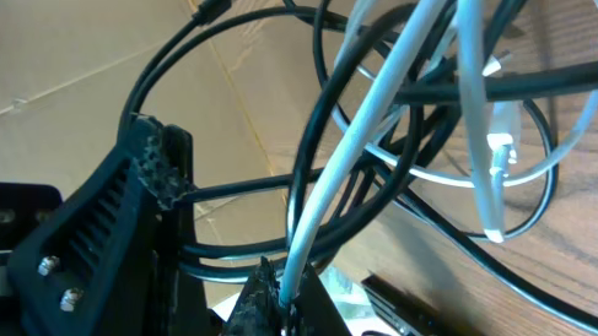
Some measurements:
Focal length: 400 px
**In this image, which is closer: the surface at (79, 137) or the surface at (273, 90)? Reply in plain English.**
I'd say the surface at (273, 90).

**Find the distance between the surface at (211, 215) and the camera. (Unit: inches) Reply in plain English.**
Estimated at 35.7 inches.

**What distance is there between the surface at (581, 250) and the surface at (357, 318), in inches? Reply in plain English.**
It's about 33.9 inches.

**I need to know which is nearer the camera, the surface at (173, 179) or the surface at (38, 64). Reply in plain English.**
The surface at (173, 179) is nearer the lens.

**How far is the surface at (173, 179) located from the surface at (273, 90), in inches? Reply in plain English.**
Best guess: 19.6 inches.

**Please report the distance between the lens and the surface at (581, 250). (Unit: inches) Reply in plain English.**
The surface at (581, 250) sits about 9.0 inches away.

**Is the separation between the surface at (357, 318) and the camera under 96 inches? Yes or no?**
yes

**distance the surface at (79, 137) and the surface at (38, 64)
(Unit: inches) Reply in plain English.**
That's roughly 6.7 inches.

